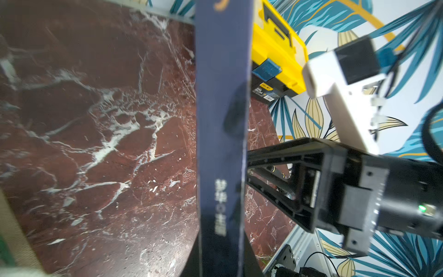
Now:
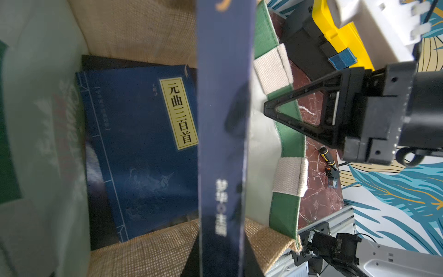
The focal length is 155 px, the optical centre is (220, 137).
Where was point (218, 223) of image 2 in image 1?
moved
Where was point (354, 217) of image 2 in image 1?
hidden
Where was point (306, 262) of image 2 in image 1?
out of view
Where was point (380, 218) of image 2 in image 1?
hidden
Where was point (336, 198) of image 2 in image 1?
hidden
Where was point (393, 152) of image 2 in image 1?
moved
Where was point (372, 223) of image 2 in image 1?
hidden
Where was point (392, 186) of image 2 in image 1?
hidden
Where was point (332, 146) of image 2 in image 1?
moved
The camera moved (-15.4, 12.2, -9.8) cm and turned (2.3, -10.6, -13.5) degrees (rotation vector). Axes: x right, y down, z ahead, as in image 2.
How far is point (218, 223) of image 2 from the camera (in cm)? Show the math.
Same point in image 1: it moved, so can't triangulate
Depth by eye ≈ 4.8 cm
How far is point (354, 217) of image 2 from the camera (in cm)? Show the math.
Same point in image 1: hidden, so can't triangulate
Depth by eye ≈ 66.4 cm
